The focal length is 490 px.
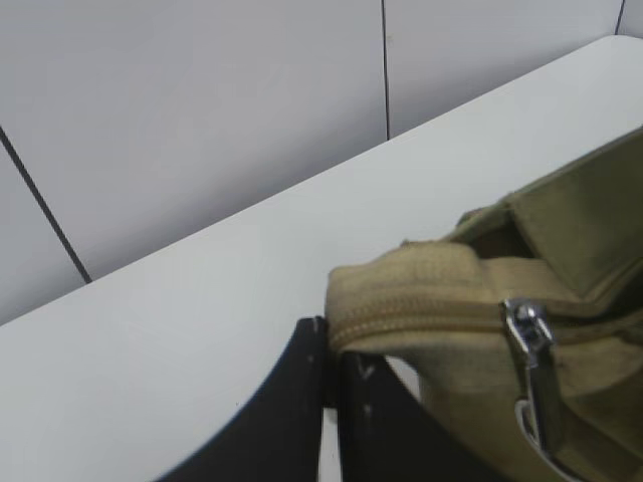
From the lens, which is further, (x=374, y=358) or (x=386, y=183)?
(x=386, y=183)

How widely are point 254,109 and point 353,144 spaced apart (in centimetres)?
14.4

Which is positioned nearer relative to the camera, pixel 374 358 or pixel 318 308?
pixel 374 358

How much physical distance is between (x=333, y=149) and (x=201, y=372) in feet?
1.02

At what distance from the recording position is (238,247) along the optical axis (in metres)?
0.47

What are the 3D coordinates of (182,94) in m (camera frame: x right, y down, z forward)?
(-0.127, -0.118, 0.451)

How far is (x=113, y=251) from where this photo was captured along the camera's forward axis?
1.613ft

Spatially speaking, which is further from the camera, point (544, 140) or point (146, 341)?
point (544, 140)

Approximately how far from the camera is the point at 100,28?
38.8 centimetres

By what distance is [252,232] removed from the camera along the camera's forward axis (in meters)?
0.48

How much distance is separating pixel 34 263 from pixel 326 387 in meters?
0.44

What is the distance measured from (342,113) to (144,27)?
23.3cm

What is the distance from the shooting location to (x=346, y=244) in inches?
17.57

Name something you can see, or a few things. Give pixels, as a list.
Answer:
- strip (412, 301)

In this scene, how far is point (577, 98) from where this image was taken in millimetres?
573

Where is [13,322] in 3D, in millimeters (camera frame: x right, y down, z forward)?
(-271, 87, 439)

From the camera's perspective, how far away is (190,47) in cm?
43.4

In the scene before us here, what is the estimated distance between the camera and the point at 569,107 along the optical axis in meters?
0.56
